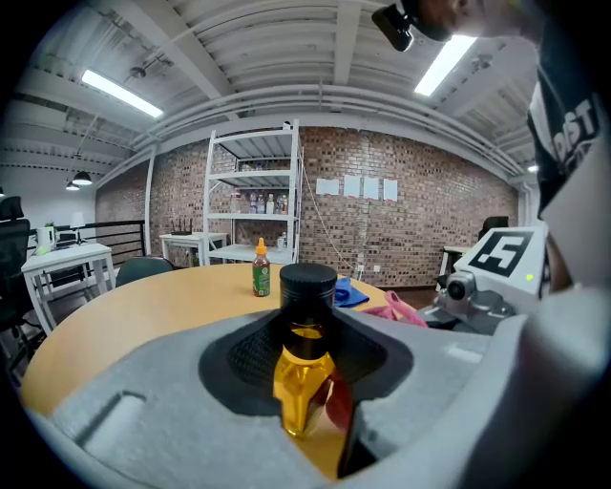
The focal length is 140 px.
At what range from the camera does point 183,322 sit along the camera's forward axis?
24.9 centimetres

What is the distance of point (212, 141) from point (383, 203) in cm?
223.4

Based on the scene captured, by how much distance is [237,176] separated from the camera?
129.3 cm

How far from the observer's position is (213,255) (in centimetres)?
142.6

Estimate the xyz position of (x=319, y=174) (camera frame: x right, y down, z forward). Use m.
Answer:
(0.192, -0.882, 1.822)

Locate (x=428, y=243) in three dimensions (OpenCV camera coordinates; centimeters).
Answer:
(188.6, 4.2, 182.1)

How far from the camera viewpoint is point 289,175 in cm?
124.5

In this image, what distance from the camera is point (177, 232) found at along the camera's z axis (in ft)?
5.25

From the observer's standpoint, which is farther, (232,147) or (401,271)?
(401,271)

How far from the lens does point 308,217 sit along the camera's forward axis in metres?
1.91

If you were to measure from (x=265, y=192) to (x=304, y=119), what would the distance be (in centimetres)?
121.3

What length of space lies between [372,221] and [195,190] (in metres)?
2.79

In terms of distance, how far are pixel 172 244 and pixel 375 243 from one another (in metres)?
2.80

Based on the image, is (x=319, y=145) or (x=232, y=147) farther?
(x=319, y=145)

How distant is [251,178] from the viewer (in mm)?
1437

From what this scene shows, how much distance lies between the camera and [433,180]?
5.556ft

